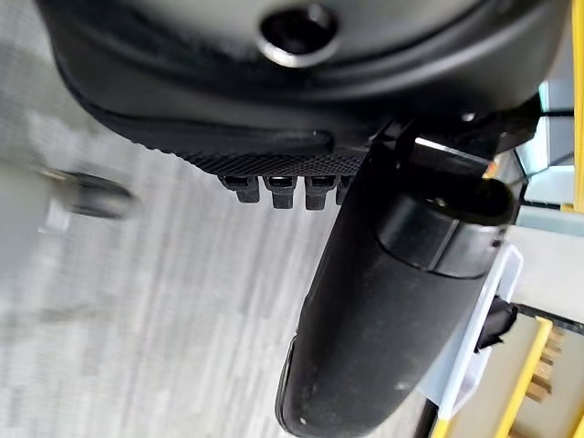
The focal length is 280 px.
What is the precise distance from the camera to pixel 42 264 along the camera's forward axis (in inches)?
18.91

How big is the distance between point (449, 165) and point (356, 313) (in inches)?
1.79

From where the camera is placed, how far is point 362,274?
0.075 m

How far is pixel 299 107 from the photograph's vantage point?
0.178 feet

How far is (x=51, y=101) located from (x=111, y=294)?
1.186 feet

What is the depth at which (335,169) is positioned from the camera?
0.099 metres

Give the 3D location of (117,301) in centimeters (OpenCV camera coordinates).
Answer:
(-39.3, 14.7, 58.2)

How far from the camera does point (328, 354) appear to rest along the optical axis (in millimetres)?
88

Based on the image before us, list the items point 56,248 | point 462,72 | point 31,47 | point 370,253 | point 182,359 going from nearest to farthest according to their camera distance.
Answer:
point 462,72, point 370,253, point 31,47, point 56,248, point 182,359

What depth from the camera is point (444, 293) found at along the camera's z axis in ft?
0.232

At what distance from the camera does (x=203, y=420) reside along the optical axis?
0.852 meters

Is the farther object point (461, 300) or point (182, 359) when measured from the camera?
point (182, 359)

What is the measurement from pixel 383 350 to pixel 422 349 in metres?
0.011

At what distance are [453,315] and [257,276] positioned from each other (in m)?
0.786

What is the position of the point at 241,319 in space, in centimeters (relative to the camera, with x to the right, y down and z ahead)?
(-19.1, 26.6, 83.4)

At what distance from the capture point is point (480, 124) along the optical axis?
0.059 meters

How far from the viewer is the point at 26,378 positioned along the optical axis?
0.508 m

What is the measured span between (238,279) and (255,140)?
29.79 inches

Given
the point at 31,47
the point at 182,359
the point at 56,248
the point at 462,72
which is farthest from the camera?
the point at 182,359

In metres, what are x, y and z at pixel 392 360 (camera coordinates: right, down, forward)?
(0.026, 0.038, 0.082)

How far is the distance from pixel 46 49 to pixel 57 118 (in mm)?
98

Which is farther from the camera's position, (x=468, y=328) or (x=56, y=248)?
(x=468, y=328)

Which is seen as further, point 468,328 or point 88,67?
point 468,328
